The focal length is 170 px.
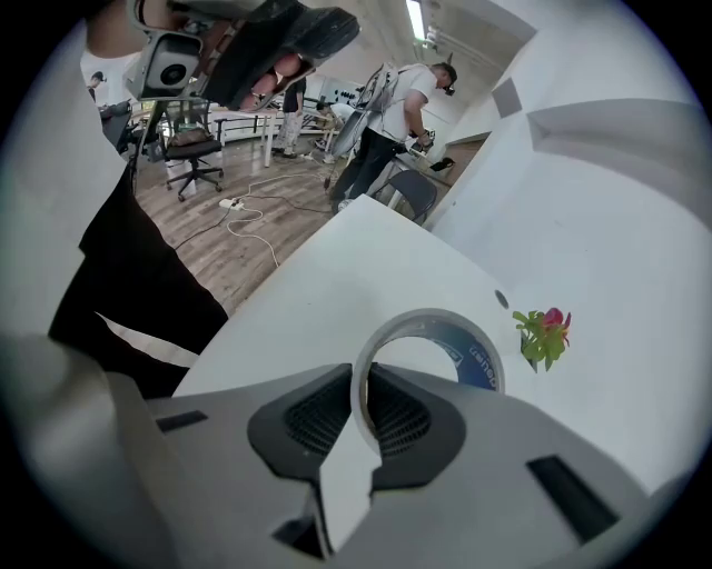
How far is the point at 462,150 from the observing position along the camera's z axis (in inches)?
83.72

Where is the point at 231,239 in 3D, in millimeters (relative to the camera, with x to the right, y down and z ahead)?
(-949, -331, 1051)

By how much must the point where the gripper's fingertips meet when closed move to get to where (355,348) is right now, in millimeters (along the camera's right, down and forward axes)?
(2, 22, 83)

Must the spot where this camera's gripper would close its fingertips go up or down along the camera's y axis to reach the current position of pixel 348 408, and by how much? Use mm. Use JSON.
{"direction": "down", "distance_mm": 31}

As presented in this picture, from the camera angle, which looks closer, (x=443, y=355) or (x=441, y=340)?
(x=441, y=340)

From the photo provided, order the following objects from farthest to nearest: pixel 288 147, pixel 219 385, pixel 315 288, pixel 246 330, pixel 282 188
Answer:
pixel 288 147, pixel 282 188, pixel 315 288, pixel 246 330, pixel 219 385

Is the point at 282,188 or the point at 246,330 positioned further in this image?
the point at 282,188

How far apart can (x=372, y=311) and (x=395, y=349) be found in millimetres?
59

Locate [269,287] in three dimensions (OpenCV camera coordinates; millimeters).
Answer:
(-110, 4, 191)

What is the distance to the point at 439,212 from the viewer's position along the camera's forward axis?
3.555 feet

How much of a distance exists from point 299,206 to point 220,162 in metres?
1.56

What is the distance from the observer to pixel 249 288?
92.2cm

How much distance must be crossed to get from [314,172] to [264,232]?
1.54 m

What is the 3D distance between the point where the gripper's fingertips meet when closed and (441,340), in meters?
0.07

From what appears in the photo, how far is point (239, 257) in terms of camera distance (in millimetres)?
1004

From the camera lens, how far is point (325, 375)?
9.0cm

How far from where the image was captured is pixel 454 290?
13.25 inches

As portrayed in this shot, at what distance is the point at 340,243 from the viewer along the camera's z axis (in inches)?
11.13

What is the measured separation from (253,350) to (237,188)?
2.02 meters

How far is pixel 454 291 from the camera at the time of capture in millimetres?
334

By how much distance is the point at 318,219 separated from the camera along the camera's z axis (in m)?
1.53

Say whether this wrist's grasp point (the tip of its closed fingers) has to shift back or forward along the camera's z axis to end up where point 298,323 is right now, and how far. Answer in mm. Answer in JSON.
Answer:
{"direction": "forward", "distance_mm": 74}

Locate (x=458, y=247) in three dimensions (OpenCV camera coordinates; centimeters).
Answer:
(67.3, -25.2, 104.0)

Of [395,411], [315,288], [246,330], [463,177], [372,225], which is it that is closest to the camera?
[395,411]

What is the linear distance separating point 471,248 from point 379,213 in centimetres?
77.4

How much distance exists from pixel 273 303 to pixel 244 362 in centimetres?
7.1

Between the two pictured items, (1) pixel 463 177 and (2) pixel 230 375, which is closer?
(2) pixel 230 375
